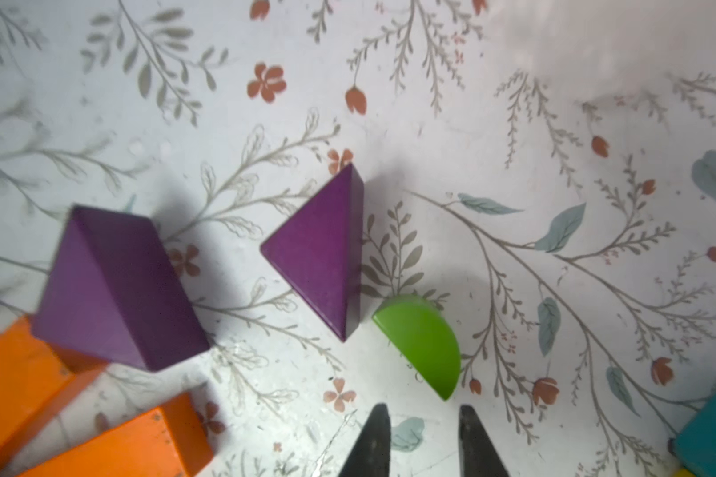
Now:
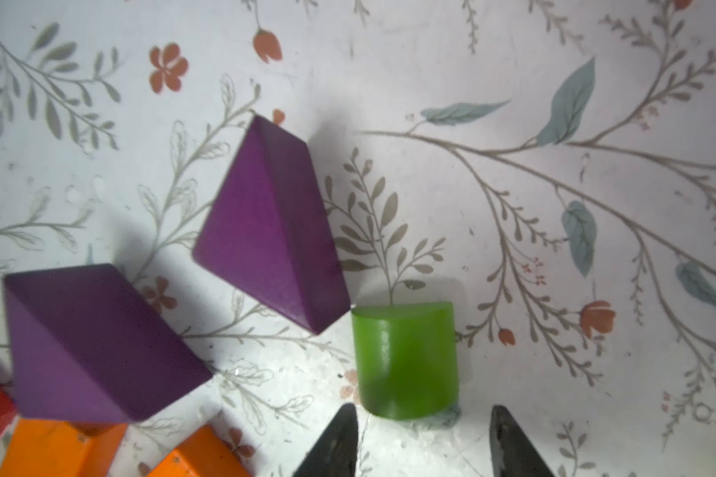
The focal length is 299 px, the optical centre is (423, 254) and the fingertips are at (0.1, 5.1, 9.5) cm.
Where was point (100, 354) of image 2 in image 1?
[130, 300]
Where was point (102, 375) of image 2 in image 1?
[128, 320]
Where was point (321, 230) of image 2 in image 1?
[358, 256]
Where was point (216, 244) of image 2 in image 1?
[285, 245]
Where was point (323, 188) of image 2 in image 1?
[365, 222]
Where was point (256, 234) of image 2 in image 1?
[321, 249]
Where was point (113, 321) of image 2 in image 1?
[144, 273]
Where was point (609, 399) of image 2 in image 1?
[539, 459]
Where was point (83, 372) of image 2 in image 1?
[114, 312]
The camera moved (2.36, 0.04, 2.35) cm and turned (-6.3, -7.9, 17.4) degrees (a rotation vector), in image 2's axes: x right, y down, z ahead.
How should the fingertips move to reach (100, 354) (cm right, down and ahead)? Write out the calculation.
In image 1: (130, 300)
Lens distortion: small
With the camera's turn undone = (130, 300) rotated by (6.3, 7.9, -17.4) degrees = (225, 333)
Disparity in x = 225 - 100 = 125 px
Pixels from centre = 225 - 423 = -198 px
Depth = (focal length × move right - pixels from centre × move ahead) / disparity = (299 × 2.36 - (-198) × 2.35) / 125 = (705.64 - (-465.3)) / 125 = 1170.94 / 125 = 9.4 cm
Right of the camera ≈ -10.1 cm
Down from the camera ≈ 2.9 cm
Offset = (right, down, depth) - fingertips = (-10.1, 2.9, 9.4) - (0.1, 5.1, 9.5) = (-10.2, -2.2, -0.1) cm
Between the fingers? no
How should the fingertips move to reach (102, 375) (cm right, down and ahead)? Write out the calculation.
In image 1: (128, 320)
Lens distortion: small
With the camera's turn undone = (128, 320) rotated by (6.3, 7.9, -17.4) degrees = (229, 349)
Disparity in x = 229 - 102 = 127 px
Pixels from centre = 229 - 423 = -194 px
Depth = (focal length × move right - pixels from centre × move ahead) / disparity = (299 × 2.36 - (-194) × 2.35) / 127 = (705.64 - (-455.9)) / 127 = 1161.54 / 127 = 9.1 cm
Right of the camera ≈ -9.9 cm
Down from the camera ≈ 3.5 cm
Offset = (right, down, depth) - fingertips = (-9.9, 3.5, 9.1) - (0.1, 5.1, 9.5) = (-10.0, -1.6, -0.4) cm
Between the fingers? no
